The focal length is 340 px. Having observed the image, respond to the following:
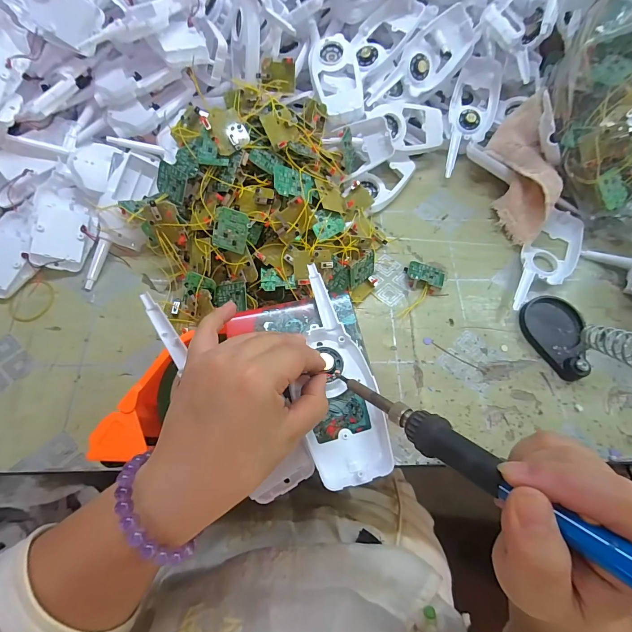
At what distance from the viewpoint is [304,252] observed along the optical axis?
1.134 ft

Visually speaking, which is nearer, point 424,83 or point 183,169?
point 183,169

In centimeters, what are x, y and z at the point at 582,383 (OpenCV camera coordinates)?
(28.1, 7.1, 35.9)

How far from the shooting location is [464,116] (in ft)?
1.50

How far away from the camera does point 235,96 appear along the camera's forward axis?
1.346 ft

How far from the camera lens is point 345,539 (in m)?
0.34

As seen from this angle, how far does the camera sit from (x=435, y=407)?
347mm

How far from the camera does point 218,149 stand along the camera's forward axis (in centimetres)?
34.0

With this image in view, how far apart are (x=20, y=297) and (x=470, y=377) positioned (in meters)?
0.50

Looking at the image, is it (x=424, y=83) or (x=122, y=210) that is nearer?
(x=122, y=210)

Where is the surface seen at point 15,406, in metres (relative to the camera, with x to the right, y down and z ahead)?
(-0.298, 0.090, 0.338)

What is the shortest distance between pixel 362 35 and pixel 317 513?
57.8 centimetres

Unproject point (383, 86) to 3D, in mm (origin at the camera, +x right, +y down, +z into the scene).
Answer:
(82, -280, 416)

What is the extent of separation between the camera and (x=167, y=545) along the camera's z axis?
0.18 metres

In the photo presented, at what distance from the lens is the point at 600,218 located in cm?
42.8

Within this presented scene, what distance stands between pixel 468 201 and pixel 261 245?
0.941 ft

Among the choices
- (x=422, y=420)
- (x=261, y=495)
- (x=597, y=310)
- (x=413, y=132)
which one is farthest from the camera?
(x=413, y=132)

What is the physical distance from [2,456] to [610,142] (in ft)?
2.26

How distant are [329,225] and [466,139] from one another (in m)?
0.24

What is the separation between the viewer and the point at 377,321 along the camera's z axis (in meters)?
0.38

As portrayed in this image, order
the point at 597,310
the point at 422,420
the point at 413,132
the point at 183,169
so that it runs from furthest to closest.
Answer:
the point at 413,132 > the point at 597,310 > the point at 183,169 > the point at 422,420

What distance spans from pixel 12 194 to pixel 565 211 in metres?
0.65

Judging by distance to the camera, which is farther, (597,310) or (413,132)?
(413,132)
